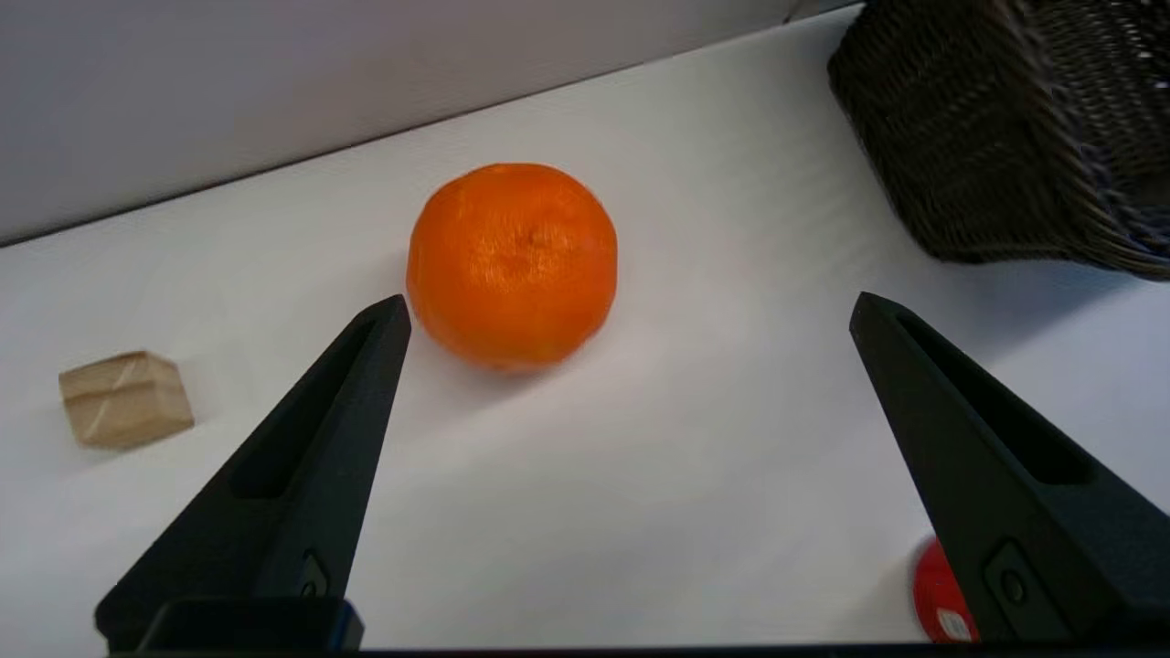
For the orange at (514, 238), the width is 7.0 centimeters.
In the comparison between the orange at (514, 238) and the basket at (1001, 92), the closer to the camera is the orange.
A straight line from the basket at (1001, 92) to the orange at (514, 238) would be 19.7 centimeters long.
